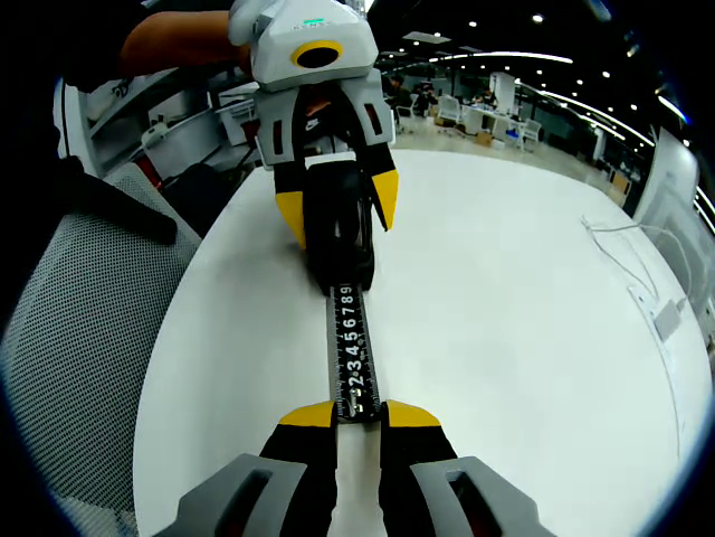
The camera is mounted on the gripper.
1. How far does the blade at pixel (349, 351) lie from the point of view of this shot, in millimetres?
140
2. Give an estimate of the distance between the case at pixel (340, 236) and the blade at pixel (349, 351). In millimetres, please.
77
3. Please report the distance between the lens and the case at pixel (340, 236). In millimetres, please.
161
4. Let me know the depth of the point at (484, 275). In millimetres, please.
189
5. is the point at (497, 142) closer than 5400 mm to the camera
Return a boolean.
True
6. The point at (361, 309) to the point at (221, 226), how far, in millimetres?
242
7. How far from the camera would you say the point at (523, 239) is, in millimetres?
221
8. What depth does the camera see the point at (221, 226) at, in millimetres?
277
